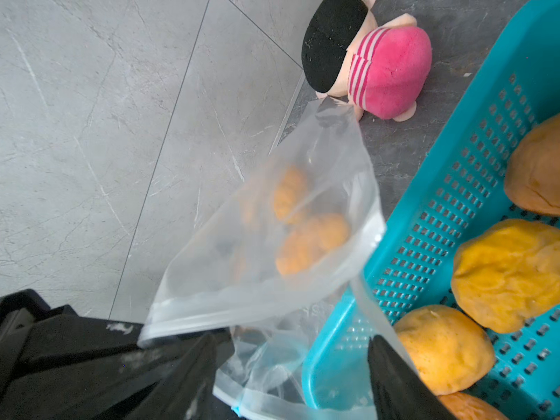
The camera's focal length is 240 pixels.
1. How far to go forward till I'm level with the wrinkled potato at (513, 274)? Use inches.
2.8 inches
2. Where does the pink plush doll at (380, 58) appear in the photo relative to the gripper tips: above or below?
above
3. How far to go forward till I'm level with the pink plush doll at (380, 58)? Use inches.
9.7 inches
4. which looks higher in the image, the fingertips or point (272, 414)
the fingertips
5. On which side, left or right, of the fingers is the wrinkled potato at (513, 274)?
right
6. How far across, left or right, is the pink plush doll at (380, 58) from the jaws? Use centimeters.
right 9.4 centimeters
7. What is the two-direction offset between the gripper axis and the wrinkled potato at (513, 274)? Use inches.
right 6.2 inches and down 1.0 inches
